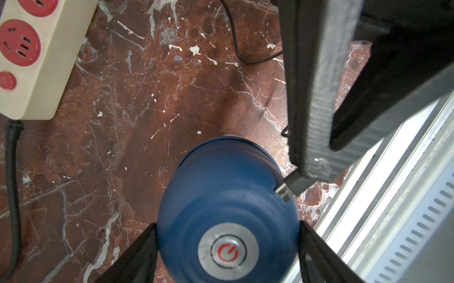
Lateral offset, tool tip to the beige power strip in centimetres?
17.8 to the left

How far must the end effector move forward until its tips are level with the beige power strip in centimetres? Number only.
9.7

